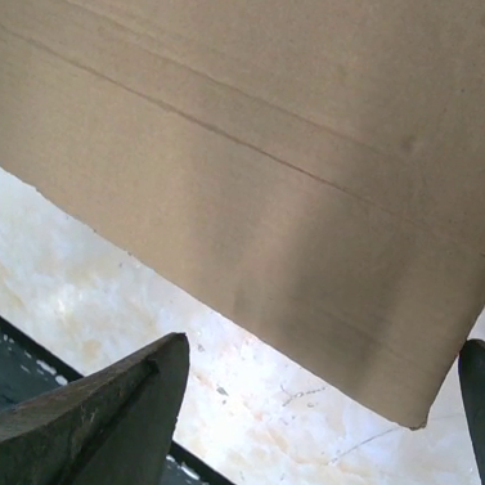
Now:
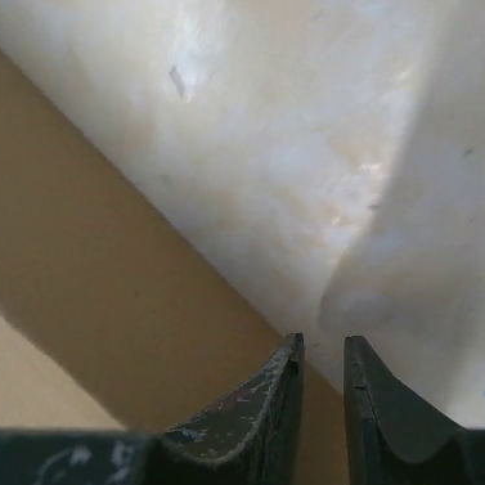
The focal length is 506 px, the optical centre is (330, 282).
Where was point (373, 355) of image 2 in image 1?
on the gripper
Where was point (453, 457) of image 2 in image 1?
on the gripper
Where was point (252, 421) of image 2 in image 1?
on the gripper
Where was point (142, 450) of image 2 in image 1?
on the gripper
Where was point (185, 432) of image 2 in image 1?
on the gripper
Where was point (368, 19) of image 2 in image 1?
out of view
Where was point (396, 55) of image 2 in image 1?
out of view
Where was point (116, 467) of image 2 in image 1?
on the gripper
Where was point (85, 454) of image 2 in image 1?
on the gripper
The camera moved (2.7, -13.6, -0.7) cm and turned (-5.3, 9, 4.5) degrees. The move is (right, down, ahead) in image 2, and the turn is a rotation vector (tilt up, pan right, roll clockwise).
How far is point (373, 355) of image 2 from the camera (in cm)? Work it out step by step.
In image 1: it moves with the camera, so can't triangulate
Estimated depth ≈ 12.3 cm
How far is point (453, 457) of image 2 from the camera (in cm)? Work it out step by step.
In image 1: it moves with the camera, so can't triangulate
Estimated depth ≈ 4.1 cm
